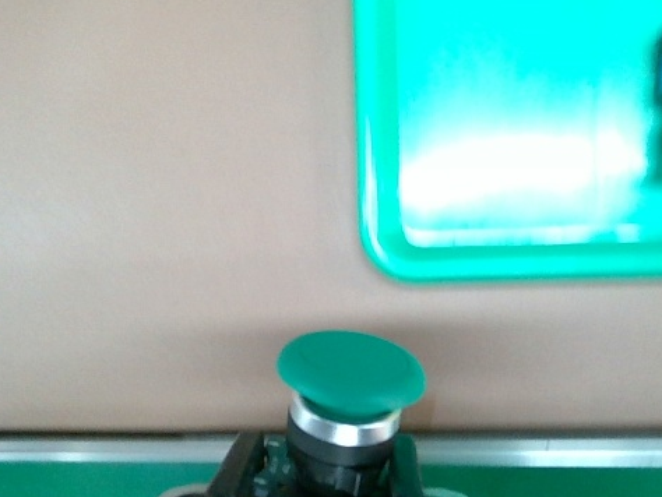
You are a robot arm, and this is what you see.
From the viewpoint of this shot, is the spot at (369, 53) under 54 cm away?
1: No
2: Yes
2
I'd like the distance from the camera to the spot at (584, 462).
1: 11.0 cm
2: 79.8 cm
3: 41.2 cm
4: 21.3 cm
4
Does the spot at (516, 462) appear deeper in the image than the spot at (465, 238)?
1: Yes
2: No
2
Give me the depth of the spot at (599, 447).
1: 6.2 cm
2: 39.5 cm
3: 11.5 cm
4: 21.3 cm
4
